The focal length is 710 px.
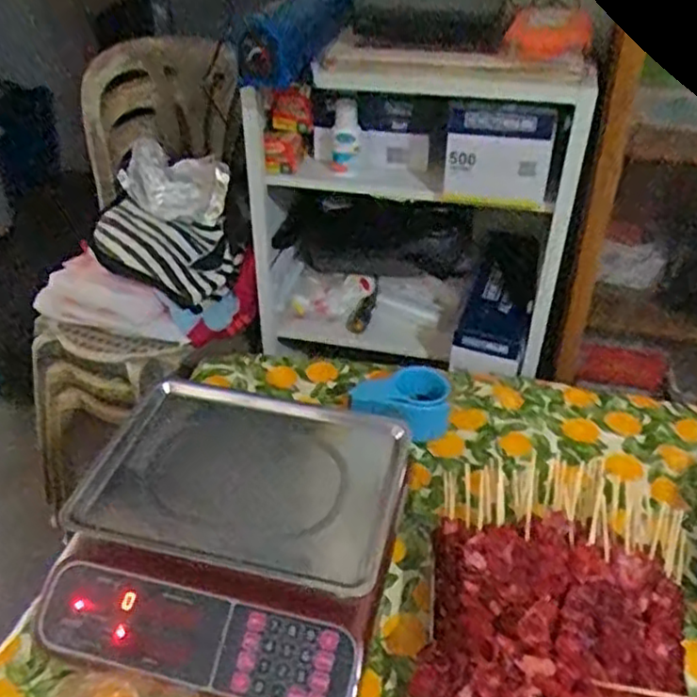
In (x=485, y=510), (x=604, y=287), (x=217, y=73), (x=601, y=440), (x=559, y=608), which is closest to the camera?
(x=559, y=608)

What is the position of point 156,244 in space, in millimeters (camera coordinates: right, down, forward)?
(-348, -189, 1282)

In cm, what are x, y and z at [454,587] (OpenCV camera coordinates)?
(10.4, 23.5, 69.6)

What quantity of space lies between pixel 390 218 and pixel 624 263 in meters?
0.387

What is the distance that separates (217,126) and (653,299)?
81.7cm

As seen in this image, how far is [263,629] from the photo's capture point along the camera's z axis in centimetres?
66.4

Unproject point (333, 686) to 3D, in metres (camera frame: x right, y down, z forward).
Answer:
(-0.013, 0.311, 0.651)

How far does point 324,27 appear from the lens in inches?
43.22

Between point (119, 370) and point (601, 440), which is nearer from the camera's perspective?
point (601, 440)

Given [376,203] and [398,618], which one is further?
[376,203]

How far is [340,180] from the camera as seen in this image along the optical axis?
1135mm

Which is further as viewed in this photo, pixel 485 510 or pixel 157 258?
pixel 157 258

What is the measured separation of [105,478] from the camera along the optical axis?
73.8cm

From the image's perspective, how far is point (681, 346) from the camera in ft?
3.797

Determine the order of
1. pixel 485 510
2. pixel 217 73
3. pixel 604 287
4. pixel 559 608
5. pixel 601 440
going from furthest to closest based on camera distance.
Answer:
pixel 217 73 → pixel 604 287 → pixel 601 440 → pixel 485 510 → pixel 559 608

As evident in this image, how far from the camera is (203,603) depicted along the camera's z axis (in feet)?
2.219

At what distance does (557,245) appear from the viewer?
107.1 centimetres

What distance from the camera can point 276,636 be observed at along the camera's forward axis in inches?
26.00

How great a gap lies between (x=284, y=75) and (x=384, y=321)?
47.2cm

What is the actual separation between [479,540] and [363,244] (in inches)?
26.64

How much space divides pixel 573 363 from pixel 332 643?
0.727 m

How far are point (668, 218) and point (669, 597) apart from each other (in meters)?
0.618

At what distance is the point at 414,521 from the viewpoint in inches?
33.55
